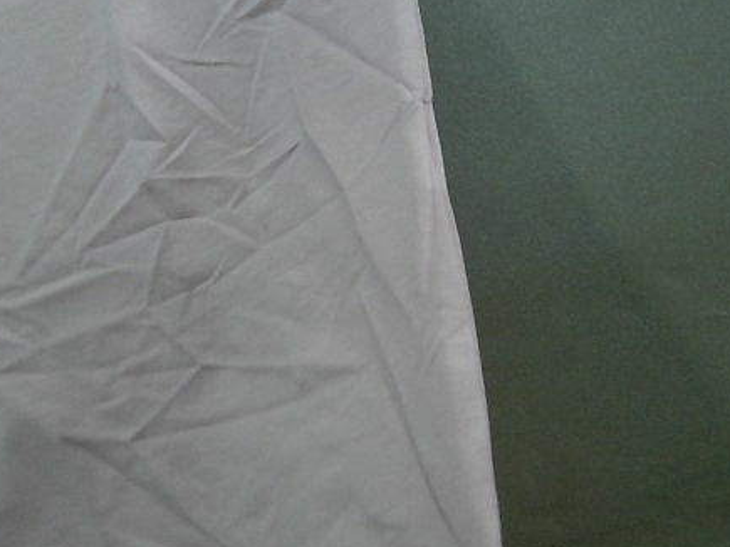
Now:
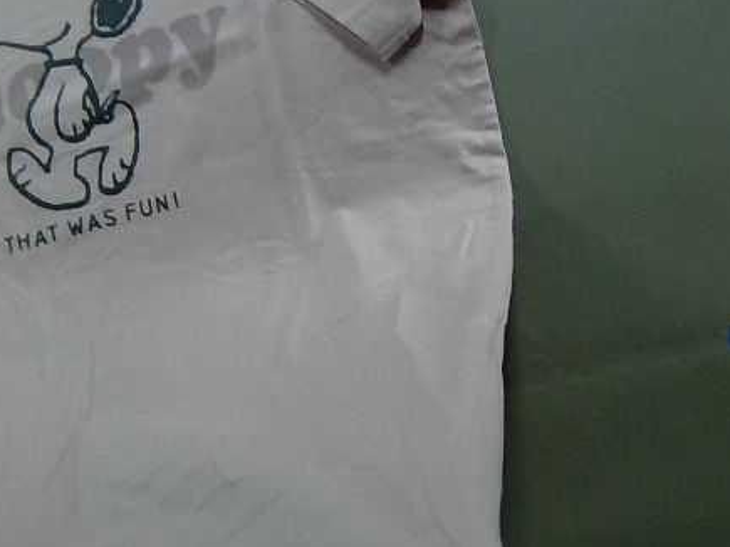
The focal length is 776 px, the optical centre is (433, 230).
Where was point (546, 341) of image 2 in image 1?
[553, 493]
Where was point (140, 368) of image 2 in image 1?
out of view
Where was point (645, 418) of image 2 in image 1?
out of view
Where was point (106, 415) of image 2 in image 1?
out of view
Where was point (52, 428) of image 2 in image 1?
out of view
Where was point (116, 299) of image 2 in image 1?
out of view
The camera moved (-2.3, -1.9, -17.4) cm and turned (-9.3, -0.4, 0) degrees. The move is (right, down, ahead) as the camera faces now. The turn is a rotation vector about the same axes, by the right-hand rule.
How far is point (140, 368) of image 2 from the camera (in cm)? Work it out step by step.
Same point in image 1: out of view, so can't triangulate
Depth by eye: about 42.2 cm
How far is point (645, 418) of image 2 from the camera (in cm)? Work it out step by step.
Same point in image 1: out of view, so can't triangulate
Depth by eye: about 39.3 cm
